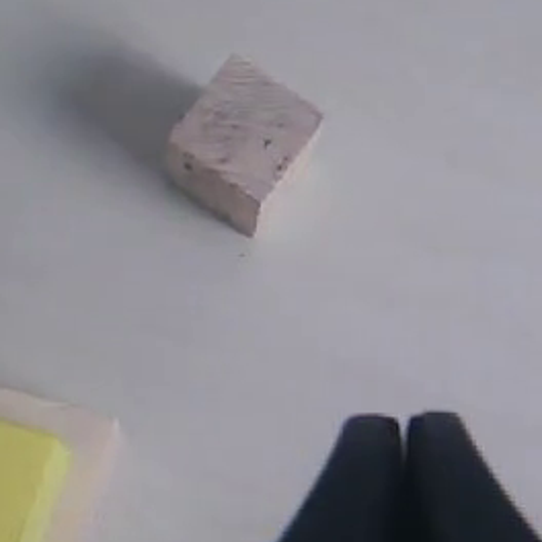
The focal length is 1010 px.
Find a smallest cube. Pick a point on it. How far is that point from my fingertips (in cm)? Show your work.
Where the fingertips would meet: at (404, 491), depth ≈ 12.0 cm
Smallest cube: at (233, 150), depth ≈ 42.1 cm
Forward = object depth − fingertip depth = 42.1 − 12.0 = 30.1 cm
Right of the fingertips ≈ -6.7 cm
Down from the fingertips ≈ -5.7 cm
Total distance = √(forward² + right² + down²) = √(30.1² + (-6.7)² + (-5.7)²) = 31.4 cm
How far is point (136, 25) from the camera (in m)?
0.48
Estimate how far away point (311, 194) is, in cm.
47.5
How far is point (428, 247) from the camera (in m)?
0.48
